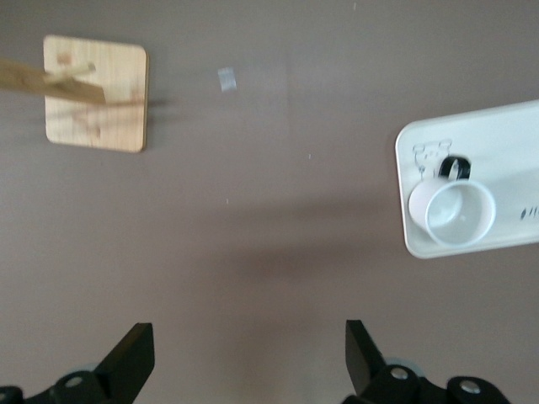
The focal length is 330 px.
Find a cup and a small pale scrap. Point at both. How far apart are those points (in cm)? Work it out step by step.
Cup: pixel (453, 209), depth ≈ 52.4 cm
Small pale scrap: pixel (227, 77), depth ≈ 50.2 cm
Offset in the image plane ≈ 41.5 cm
Depth offset = 52.4 − 50.2 = 2.2 cm
Straight-line distance = √(offset in the image plane² + depth offset²) = √(41.5² + 2.2²) = 41.6 cm
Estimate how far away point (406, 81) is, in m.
0.491
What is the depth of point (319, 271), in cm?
55.4
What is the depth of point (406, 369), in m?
0.105
